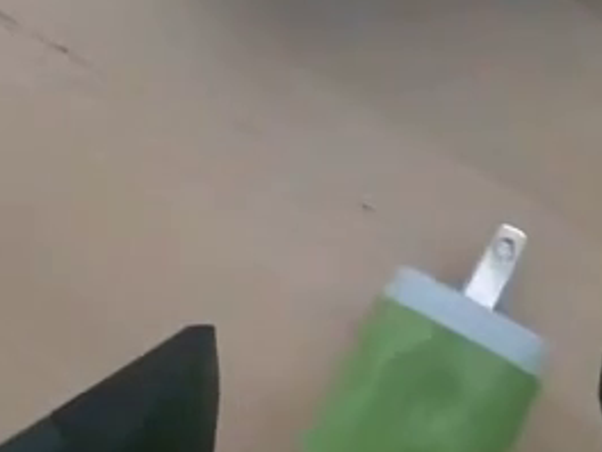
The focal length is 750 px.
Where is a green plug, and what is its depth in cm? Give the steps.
Position in the image: (432, 405)
Edge pixels: (363, 325), (527, 410)
Size in the image = sqrt((527 - 363)^2 + (410 - 325)^2) = 185 px
True size ≈ 3.1 cm
Distance from the camera = focal length * true size / size in the image = 750 * 3.1 / 185 = 12.6 cm
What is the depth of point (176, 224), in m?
0.16
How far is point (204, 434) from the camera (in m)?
0.10
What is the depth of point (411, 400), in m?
0.12
